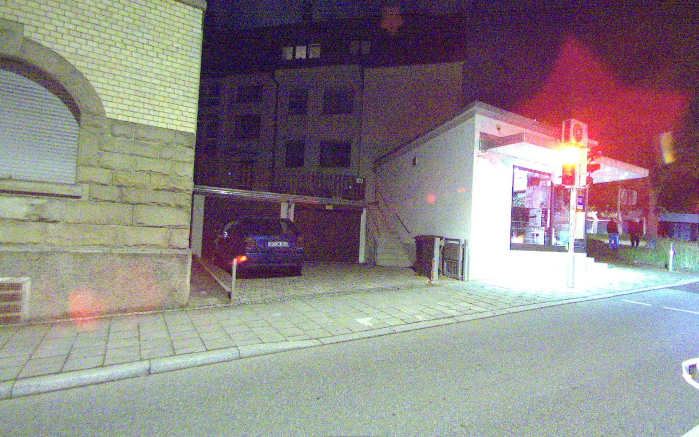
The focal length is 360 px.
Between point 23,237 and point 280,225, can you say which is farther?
point 280,225

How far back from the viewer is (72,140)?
5.05 meters

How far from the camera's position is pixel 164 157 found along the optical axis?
5.47 metres

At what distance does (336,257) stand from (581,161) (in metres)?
8.28

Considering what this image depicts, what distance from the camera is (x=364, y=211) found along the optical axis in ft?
51.0

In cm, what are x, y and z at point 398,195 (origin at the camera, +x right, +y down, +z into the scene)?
(175, -94, 1372)

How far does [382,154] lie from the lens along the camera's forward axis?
15192 millimetres

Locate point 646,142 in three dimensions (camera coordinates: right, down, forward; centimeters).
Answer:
(1214, -314, 1481)

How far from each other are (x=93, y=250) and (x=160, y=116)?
2083 mm

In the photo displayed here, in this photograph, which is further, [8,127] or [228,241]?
[228,241]

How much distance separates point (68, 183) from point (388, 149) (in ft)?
46.1

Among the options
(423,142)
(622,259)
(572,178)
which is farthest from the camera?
(622,259)

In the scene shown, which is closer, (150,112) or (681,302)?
(150,112)

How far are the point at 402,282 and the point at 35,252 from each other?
6.25 metres

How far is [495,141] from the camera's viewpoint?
8.64 meters

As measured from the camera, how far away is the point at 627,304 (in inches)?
271

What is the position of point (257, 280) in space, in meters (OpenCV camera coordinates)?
(-2.06, 1.24, 7.77)

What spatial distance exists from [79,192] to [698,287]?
13113mm

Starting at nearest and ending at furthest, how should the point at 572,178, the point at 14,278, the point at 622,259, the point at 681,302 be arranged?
the point at 14,278 → the point at 681,302 → the point at 572,178 → the point at 622,259

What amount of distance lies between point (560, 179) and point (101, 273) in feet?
30.5

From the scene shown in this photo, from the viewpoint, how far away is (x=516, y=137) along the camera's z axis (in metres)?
8.16

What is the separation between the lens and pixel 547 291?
298 inches

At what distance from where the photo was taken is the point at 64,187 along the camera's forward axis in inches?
190
